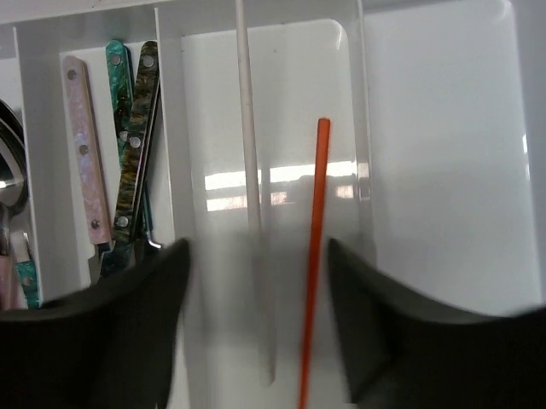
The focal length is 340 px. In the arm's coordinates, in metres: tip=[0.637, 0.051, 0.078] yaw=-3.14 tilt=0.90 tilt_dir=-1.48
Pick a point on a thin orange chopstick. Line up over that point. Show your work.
Thin orange chopstick: pixel (322, 138)
Spot straight below the gripper: (271, 237)
Gap right in the picture ≈ 0.029 m
Gap up in the picture ≈ 0.058 m
Picture right, in the arm's axes = (cos(yaw), sin(yaw)) = (cos(-3.14), sin(-3.14)) = (-1.000, -0.002)
Picture up, in the arm's axes = (-sin(yaw), cos(yaw)) = (0.002, -1.000)
Move = gap right × picture right + gap up × picture up = 0.029 × (-1.000, -0.002) + 0.058 × (0.002, -1.000) = (-0.029, -0.058) m
Target = tip + move = (0.637, 0.051) + (-0.029, -0.058) = (0.608, -0.007) m
Distance to move = √((-0.029)² + (-0.058)²) = 0.065 m
Lined up before the move (within 0.02 m)? 0.065 ≥ 0.02, so no
